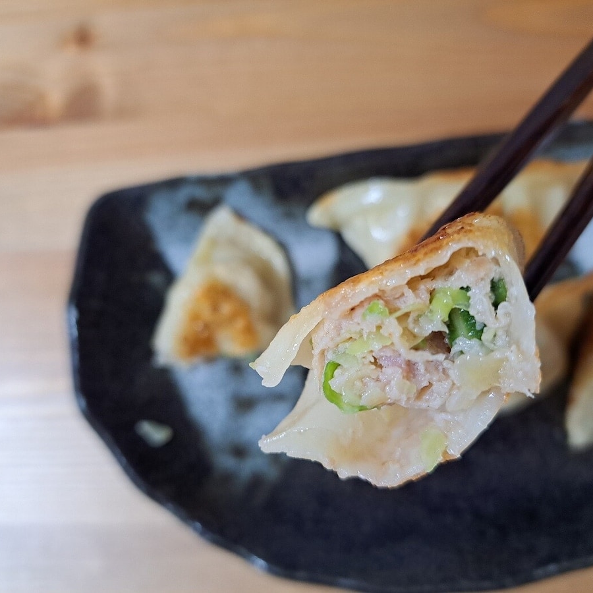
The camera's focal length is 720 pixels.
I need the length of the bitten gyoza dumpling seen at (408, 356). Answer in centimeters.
about 5.2 cm

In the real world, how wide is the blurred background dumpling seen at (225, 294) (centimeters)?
about 3.0 cm

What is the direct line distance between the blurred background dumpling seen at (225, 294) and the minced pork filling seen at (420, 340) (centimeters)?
about 8.8 cm

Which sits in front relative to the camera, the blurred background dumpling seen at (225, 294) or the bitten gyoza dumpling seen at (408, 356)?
the bitten gyoza dumpling

